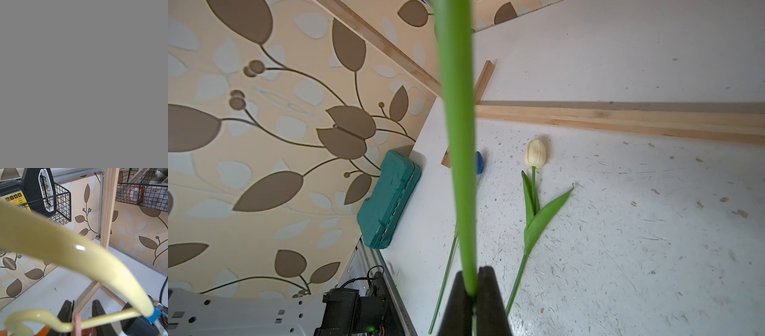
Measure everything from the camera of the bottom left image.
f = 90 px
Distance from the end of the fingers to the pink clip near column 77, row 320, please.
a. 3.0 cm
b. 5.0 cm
a. 3.0 cm
